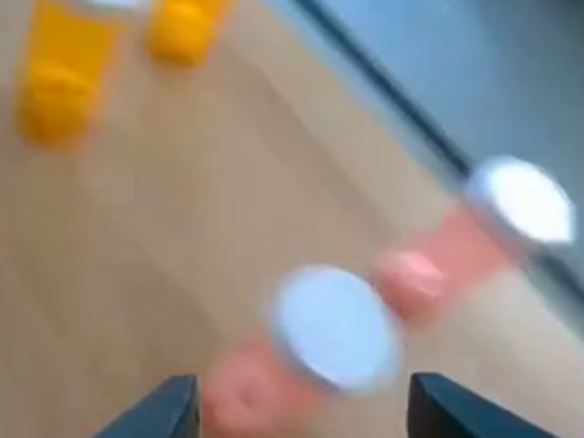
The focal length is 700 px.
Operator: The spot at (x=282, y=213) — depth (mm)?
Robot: 232 mm
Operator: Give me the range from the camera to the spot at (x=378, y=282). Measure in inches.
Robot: 9.3 in
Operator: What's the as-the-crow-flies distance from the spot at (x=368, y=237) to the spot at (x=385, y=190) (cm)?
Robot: 2.4 cm
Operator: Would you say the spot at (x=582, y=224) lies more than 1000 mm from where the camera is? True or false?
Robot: True
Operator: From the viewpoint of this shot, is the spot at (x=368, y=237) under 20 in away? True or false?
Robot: True
